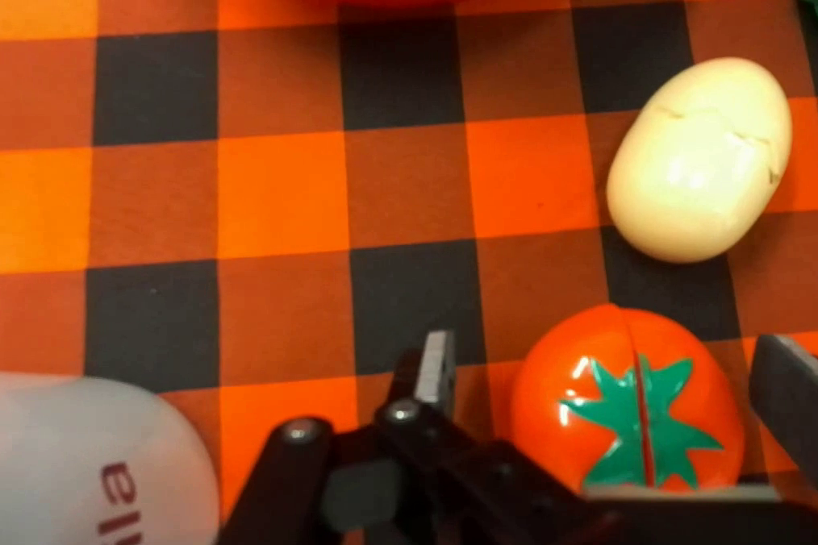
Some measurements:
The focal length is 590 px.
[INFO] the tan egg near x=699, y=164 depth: 15.5 centimetres
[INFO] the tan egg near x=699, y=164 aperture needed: 4.2 centimetres
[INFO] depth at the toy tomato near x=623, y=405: 13.7 centimetres
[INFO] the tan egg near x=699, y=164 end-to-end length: 6.0 centimetres
